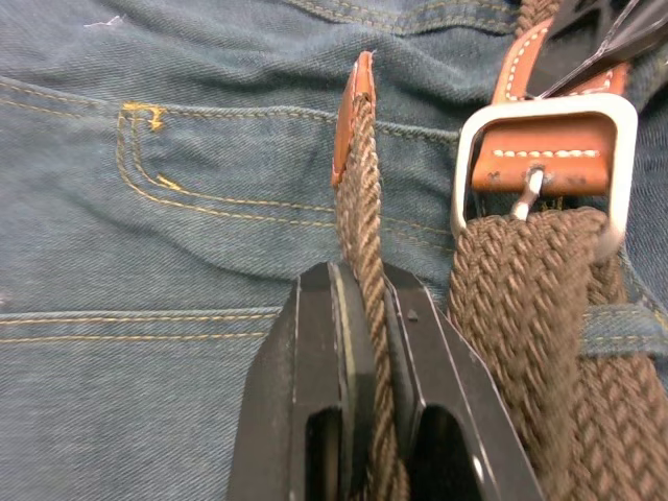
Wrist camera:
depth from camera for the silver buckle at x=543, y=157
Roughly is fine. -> 9 centimetres
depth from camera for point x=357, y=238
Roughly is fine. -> 8 centimetres
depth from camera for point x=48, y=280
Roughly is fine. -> 11 centimetres
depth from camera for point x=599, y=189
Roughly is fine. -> 8 centimetres
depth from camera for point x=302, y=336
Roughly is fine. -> 6 centimetres
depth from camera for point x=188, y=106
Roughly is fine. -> 13 centimetres
